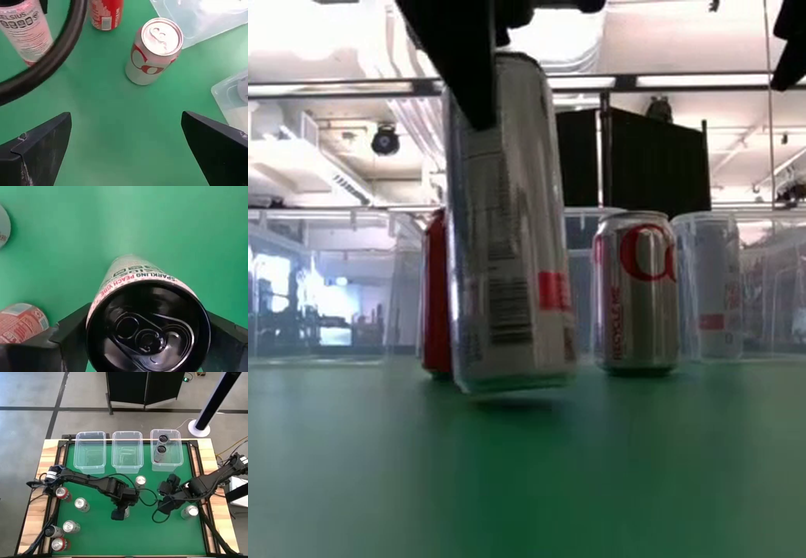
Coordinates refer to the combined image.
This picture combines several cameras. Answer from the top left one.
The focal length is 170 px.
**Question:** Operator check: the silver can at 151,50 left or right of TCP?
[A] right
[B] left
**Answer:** [A]

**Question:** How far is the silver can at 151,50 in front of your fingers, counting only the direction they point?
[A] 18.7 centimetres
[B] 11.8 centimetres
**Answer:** [B]

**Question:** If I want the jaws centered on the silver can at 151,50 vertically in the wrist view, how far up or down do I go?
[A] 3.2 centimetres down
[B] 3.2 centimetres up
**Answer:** [B]

